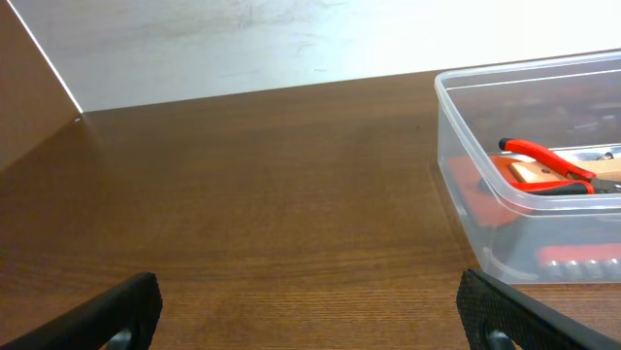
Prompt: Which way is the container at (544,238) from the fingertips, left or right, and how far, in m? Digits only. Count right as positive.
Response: +0.147

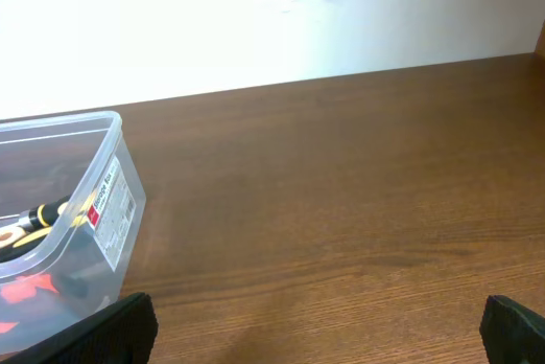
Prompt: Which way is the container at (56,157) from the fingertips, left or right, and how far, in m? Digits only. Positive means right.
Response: -0.258

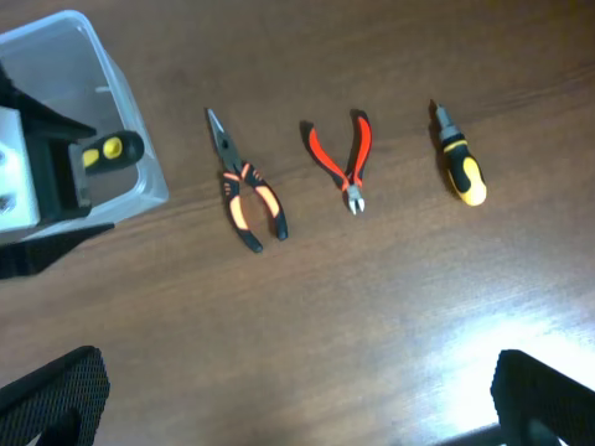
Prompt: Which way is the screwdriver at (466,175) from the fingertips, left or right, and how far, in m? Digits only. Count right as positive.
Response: +0.172

